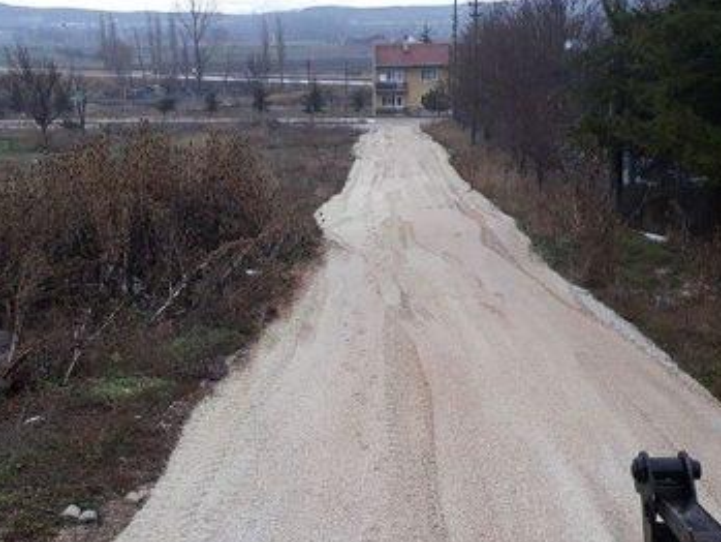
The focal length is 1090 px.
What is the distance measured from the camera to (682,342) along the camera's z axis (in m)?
13.1

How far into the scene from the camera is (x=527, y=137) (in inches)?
1245

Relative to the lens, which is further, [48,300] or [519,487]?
[48,300]

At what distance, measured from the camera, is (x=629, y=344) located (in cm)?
1337

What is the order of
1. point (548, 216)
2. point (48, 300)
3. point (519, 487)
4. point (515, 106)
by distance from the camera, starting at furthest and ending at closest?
point (515, 106) → point (548, 216) → point (48, 300) → point (519, 487)

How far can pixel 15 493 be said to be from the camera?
8249 mm

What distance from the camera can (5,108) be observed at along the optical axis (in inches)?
3174

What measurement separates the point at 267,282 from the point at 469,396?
6.32 m

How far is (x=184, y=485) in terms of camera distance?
866 cm

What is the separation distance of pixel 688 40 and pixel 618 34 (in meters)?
4.64

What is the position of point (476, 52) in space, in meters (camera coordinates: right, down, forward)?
(4.84, -9.06, 45.99)

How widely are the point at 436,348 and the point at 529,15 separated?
83.3ft

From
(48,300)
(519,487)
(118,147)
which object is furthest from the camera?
(118,147)

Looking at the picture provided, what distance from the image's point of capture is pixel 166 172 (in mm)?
17410

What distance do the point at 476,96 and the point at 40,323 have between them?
34.3 meters

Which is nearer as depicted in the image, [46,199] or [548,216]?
[46,199]

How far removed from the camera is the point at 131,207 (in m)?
16.1

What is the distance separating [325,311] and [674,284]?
19.0 ft

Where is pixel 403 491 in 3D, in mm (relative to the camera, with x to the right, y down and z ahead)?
(339, 1720, 8399)

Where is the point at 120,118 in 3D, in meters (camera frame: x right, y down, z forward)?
(-16.20, -10.21, 74.75)

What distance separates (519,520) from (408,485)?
3.49 ft

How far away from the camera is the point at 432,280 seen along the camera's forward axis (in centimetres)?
1773

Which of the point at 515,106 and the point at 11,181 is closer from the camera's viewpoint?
the point at 11,181
